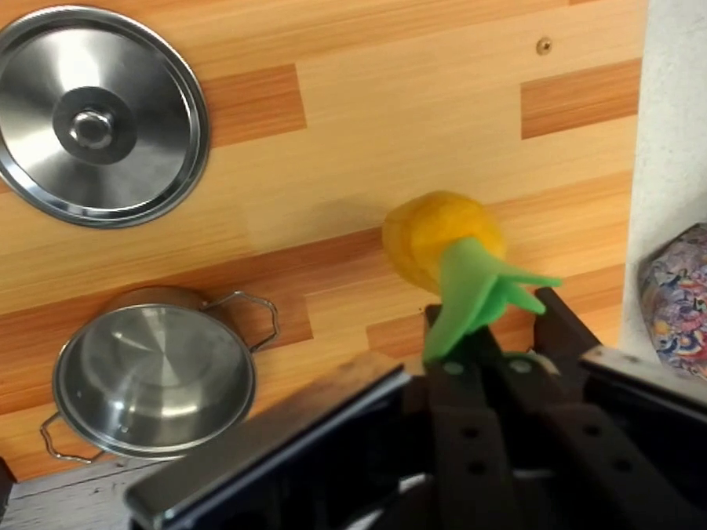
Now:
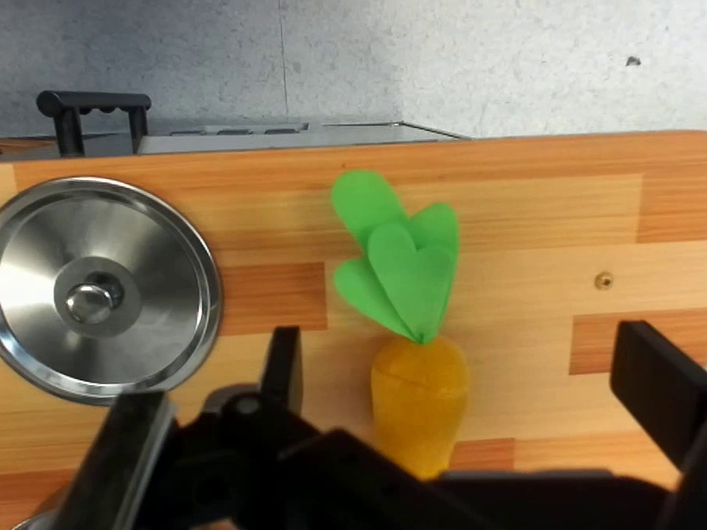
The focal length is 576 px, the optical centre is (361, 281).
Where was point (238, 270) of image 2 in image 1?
[218, 82]
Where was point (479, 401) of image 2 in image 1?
[448, 175]
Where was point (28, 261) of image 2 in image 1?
[22, 100]
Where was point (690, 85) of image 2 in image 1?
out of view
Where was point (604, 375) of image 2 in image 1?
[550, 135]
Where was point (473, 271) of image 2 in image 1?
[429, 53]
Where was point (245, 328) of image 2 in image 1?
[234, 138]
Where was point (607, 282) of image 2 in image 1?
[547, 47]
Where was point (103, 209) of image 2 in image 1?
[83, 37]
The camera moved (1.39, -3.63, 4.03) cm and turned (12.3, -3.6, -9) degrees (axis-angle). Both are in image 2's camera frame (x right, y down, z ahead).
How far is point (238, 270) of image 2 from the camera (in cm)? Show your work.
Same point in image 1: (218, 82)
Lens distortion: small
Without the rotation = (218, 82) rotated by (-12.3, 3.6, 9) degrees = (283, 198)
Disparity in y = 198 - 270 = -72 px
Pixels from centre = 198 - 281 = -83 px
Depth = (focal length × move down - pixels from centre × move ahead) / disparity = (576 × (-3.63) - (-83) × 4.03) / (-72) = (-2090.88 - (-334.49)) / (-72) = -1756.39 / (-72) = 24.4 cm
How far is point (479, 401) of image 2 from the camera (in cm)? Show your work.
Same point in image 1: (448, 175)
Lens distortion: small
Without the rotation = (448, 175) rotated by (-12.3, 3.6, 9) degrees = (490, 317)
Disparity in y = 317 - 401 = -84 px
Pixels from centre = 317 - 281 = 36 px
Depth = (focal length × move down - pixels from centre × move ahead) / disparity = (576 × (-3.63) - 36 × 4.03) / (-84) = (-2090.88 - 145.08) / (-84) = -2235.96 / (-84) = 26.6 cm
